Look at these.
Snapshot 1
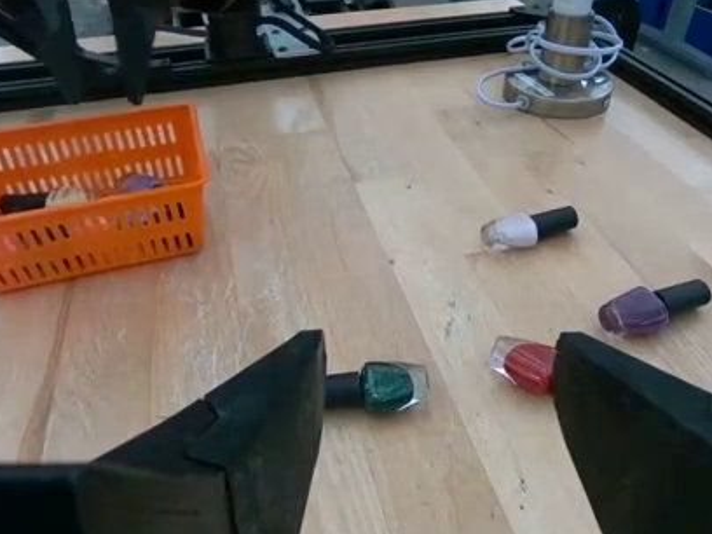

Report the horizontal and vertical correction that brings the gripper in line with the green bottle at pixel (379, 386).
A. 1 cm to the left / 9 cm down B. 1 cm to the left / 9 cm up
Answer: A.
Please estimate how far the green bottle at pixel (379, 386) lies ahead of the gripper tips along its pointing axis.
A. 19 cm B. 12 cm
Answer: B.
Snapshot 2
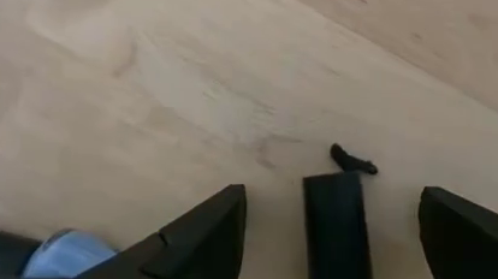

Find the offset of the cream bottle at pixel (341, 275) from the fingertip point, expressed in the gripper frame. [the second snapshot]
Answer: 0 cm to the right / 1 cm down / 2 cm back
